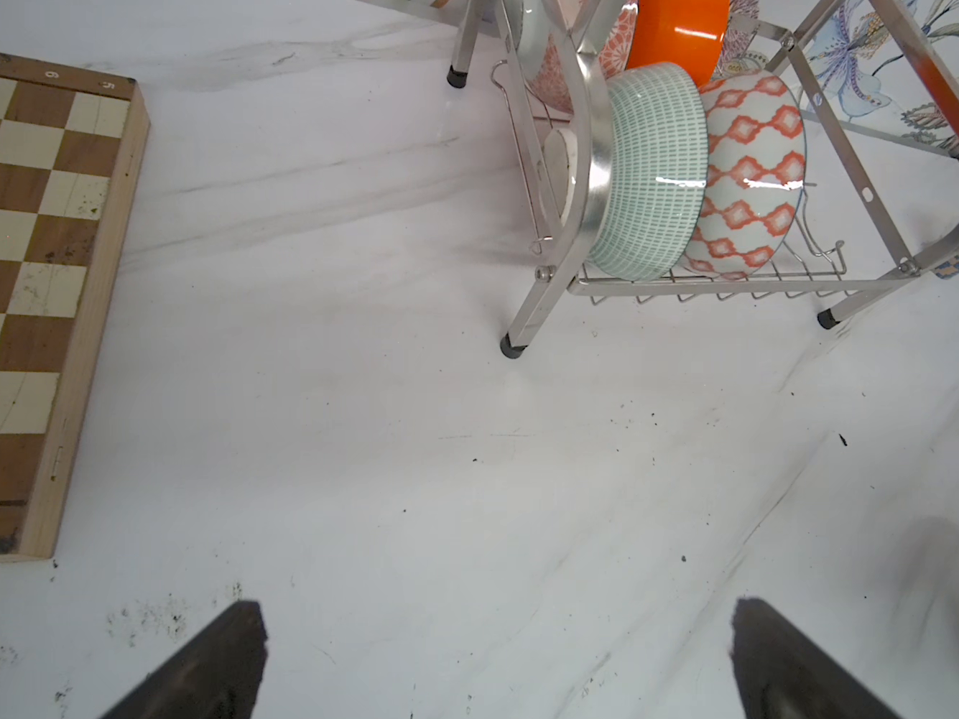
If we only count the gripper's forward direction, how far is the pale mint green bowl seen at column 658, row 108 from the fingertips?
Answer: 196 millimeters
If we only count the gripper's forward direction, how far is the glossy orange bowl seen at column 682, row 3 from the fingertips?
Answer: 290 millimeters
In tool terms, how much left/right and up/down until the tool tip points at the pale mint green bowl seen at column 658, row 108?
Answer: 76 millimeters to the right; 83 millimeters up
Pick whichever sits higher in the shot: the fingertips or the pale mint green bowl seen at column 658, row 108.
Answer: the pale mint green bowl seen at column 658, row 108
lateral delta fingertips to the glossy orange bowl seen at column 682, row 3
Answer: 111 millimeters to the right
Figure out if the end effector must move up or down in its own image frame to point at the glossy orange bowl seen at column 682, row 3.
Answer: up
